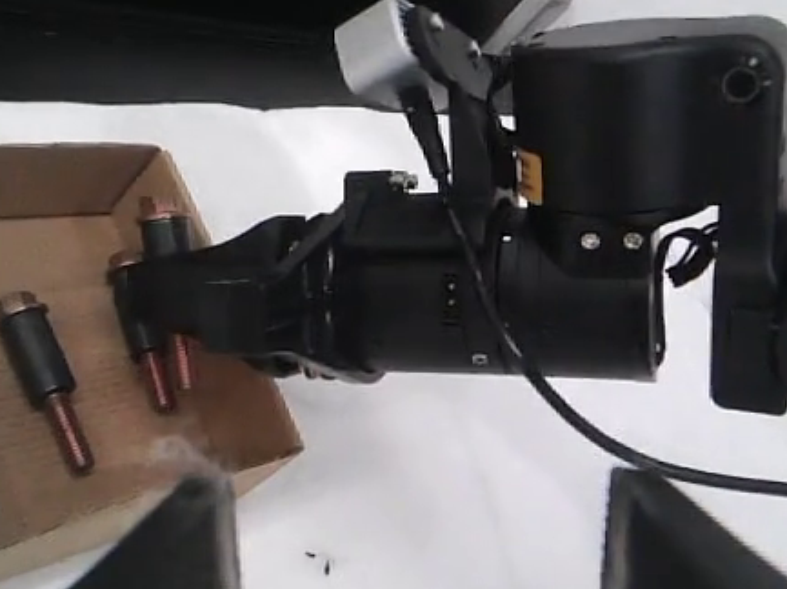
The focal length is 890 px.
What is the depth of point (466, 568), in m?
0.442
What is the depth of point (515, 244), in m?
0.288
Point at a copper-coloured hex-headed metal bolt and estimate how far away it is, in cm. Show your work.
Pixel: (28, 335)
Edge pixels: (12, 294), (81, 474)
Apparent size = √((81 - 12)² + (474 - 294)²) = 193 px
True size ≈ 7.5 cm
Distance from the camera = focal length × true size / apparent size = 890 × 7.5 / 193 = 34.6 cm
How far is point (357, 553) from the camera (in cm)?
40.6
